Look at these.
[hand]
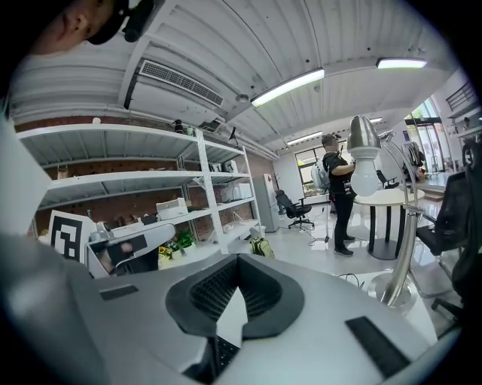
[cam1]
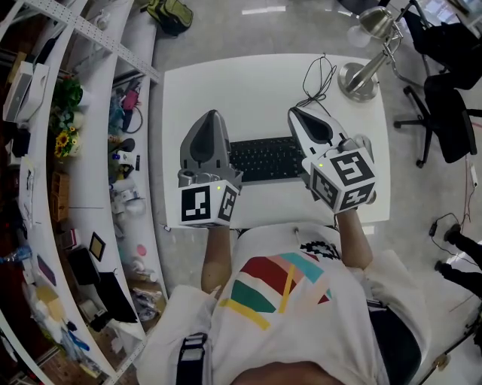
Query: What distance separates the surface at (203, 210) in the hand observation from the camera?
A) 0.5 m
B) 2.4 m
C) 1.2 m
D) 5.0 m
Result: C
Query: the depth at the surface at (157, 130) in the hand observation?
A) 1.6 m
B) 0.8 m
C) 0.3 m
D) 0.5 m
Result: B
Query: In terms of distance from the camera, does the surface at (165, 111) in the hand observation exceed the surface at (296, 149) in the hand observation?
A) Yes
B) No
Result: B
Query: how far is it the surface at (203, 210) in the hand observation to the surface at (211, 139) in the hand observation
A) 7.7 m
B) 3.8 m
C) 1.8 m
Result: C
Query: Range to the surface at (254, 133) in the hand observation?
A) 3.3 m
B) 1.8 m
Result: A
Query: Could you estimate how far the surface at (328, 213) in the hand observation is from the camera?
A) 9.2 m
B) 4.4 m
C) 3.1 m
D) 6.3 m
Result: C
